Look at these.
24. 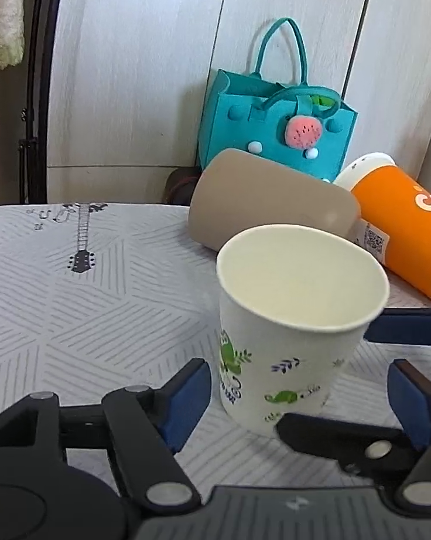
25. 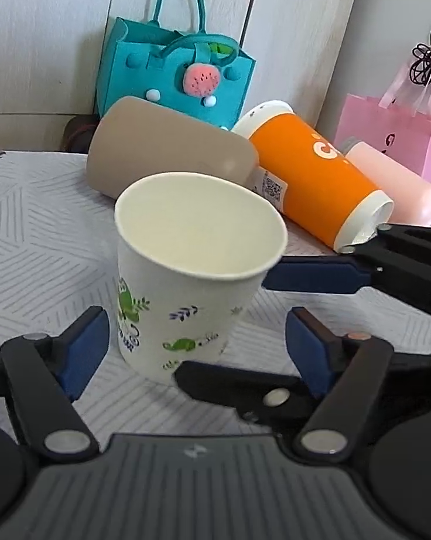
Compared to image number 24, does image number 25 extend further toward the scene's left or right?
right
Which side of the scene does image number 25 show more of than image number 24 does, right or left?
right
